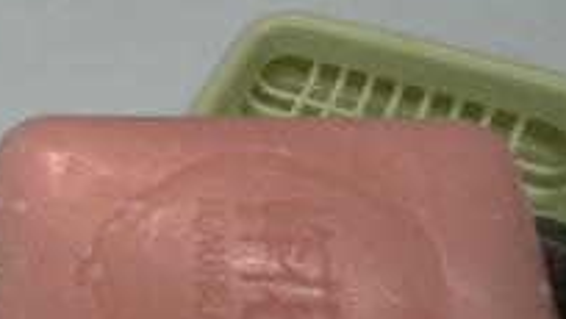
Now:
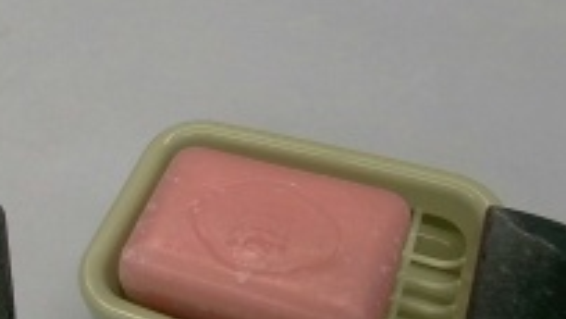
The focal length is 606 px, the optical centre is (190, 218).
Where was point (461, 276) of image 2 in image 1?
[565, 183]
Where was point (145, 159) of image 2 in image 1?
[235, 47]
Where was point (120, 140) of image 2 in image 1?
[199, 37]
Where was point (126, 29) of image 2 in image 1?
out of view
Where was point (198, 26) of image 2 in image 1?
out of view
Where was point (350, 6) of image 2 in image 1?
out of view
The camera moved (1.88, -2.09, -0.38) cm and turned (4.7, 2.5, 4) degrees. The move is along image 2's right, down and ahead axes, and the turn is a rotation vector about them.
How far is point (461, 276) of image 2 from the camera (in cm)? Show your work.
Same point in image 1: (565, 183)
Lens distortion: small
Corrected for the turn = (565, 183) rotated by (-4.7, -2.5, -4) degrees = (527, 209)
Shift in y = 209 − 276 = -67 px
Pixels from centre = 209 − 218 = -9 px
Depth = (focal length × move down − pixels from centre × move ahead) ÷ shift = (606 × (-2.09) − (-9) × (-0.38)) ÷ (-67) = (-1266.54 − 3.42) ÷ (-67) = -1269.96 ÷ (-67) = 19.0 cm
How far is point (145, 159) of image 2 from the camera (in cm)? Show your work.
Same point in image 1: (235, 47)
Lens distortion: small
Corrected for the turn = (235, 47) rotated by (-4.7, -2.5, -4) degrees = (198, 98)
Shift in y = 98 − 159 = -61 px
Pixels from centre = 98 − 218 = -120 px
Depth = (focal length × move down − pixels from centre × move ahead) ÷ shift = (606 × (-2.09) − (-120) × (-0.38)) ÷ (-61) = (-1266.54 − 45.6) ÷ (-61) = -1312.14 ÷ (-61) = 21.5 cm
